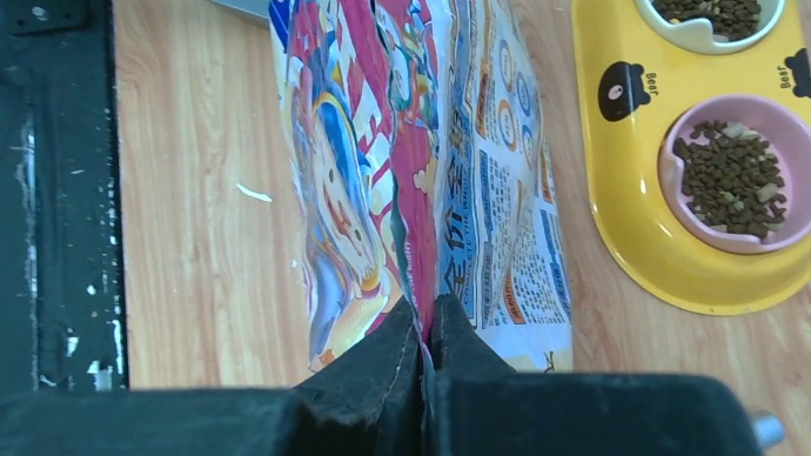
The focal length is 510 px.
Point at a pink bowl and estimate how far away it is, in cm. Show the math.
Location: (761, 114)
Opposite edges: (684, 115), (805, 235)
Size in the image = √((805 - 684)² + (235 - 115)²) = 170 px
True size ≈ 12.7 cm
Distance = focal length · true size / size in the image = 510 · 12.7 / 170 = 38.1 cm
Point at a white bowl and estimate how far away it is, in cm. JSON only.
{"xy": [691, 33], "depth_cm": 40.4}
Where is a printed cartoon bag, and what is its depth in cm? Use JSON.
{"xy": [408, 85], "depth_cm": 14.9}
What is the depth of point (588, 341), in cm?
40.5
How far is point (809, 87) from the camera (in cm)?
41.4
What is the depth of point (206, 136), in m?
0.438
